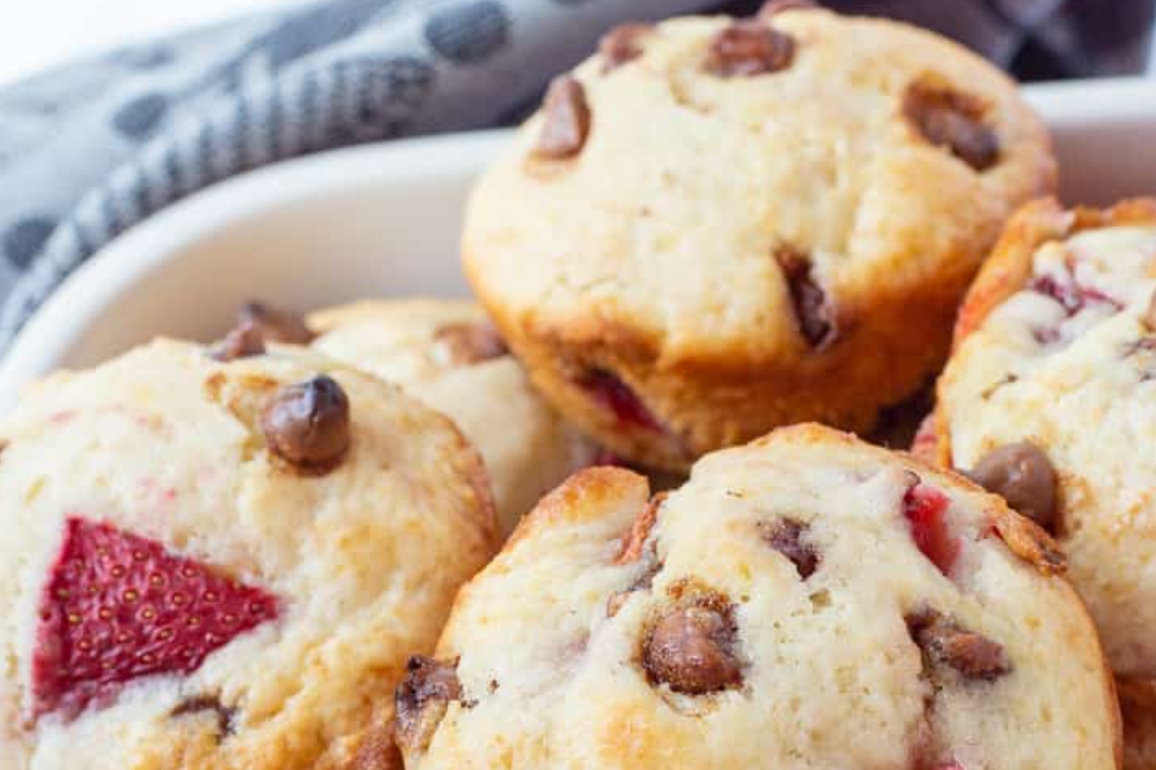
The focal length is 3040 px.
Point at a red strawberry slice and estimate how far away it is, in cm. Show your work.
Pixel: (131, 616)
Edge pixels: (35, 640), (269, 591)
Size in the image = sqrt((269 - 35)^2 + (640 - 591)^2) = 239 px
Physical size: about 2.6 cm
Depth = focal length * physical size / size in the image = 3040 * 2.6 / 239 = 33.1 cm
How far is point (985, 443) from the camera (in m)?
0.33
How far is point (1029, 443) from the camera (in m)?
0.33
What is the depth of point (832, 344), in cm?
35.9
